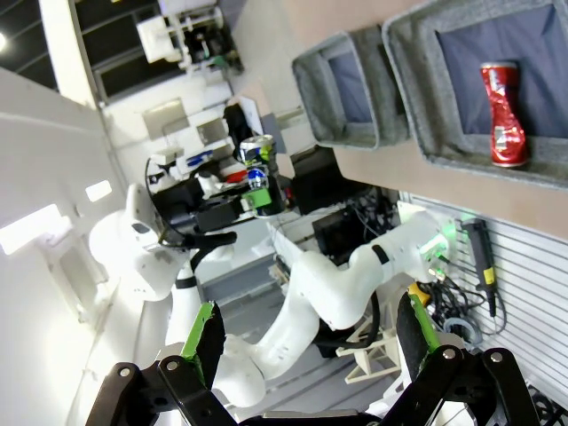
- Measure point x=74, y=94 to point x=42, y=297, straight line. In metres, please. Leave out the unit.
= 4.488
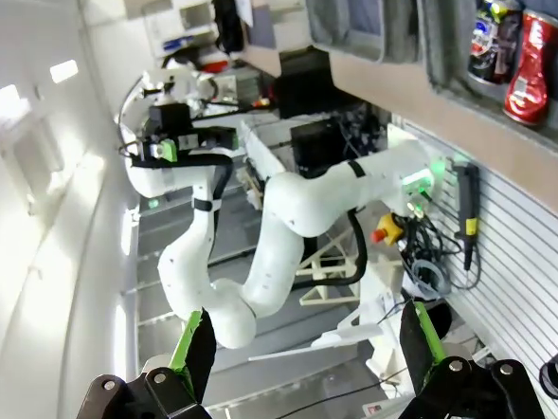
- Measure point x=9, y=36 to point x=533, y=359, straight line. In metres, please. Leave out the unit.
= 3.851
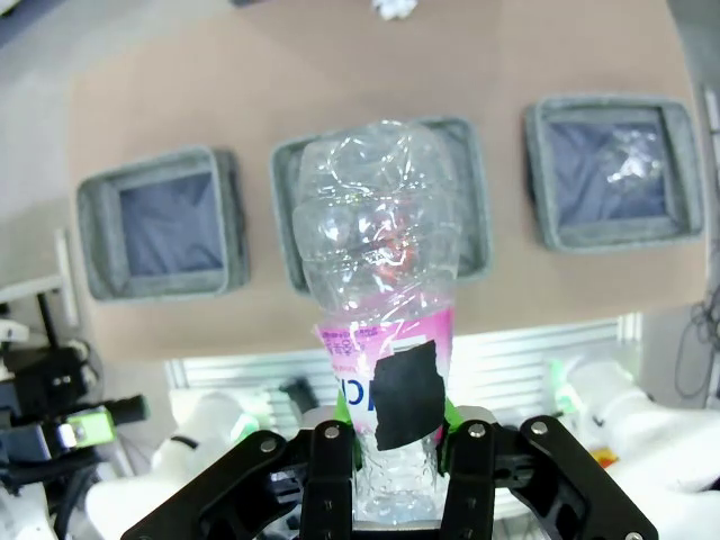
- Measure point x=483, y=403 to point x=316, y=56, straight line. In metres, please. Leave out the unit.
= 0.719
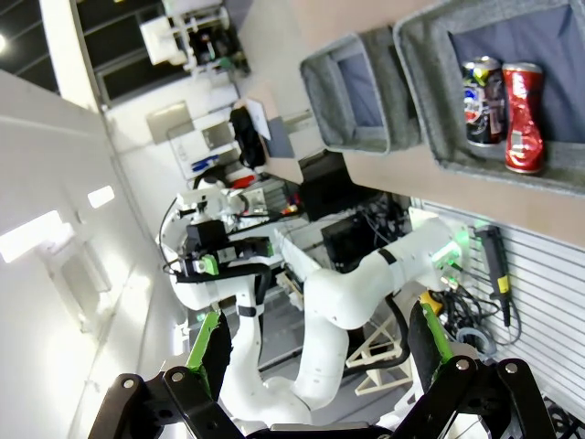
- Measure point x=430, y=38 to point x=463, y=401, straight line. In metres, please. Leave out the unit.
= 0.480
